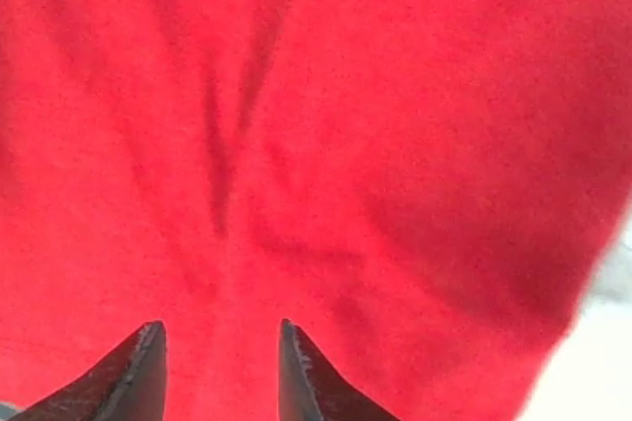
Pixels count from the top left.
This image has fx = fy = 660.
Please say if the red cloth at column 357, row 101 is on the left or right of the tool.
Right
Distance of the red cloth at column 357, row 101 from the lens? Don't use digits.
Nineteen centimetres
